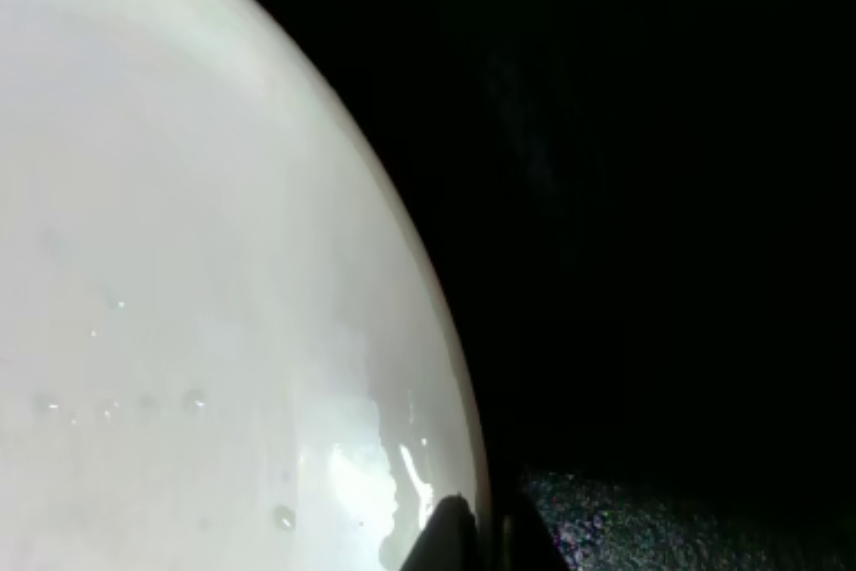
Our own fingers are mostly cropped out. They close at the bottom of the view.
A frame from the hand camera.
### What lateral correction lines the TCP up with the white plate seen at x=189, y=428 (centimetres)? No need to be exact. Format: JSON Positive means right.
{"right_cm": -5}

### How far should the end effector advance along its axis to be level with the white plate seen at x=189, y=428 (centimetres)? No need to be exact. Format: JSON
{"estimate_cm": 3}

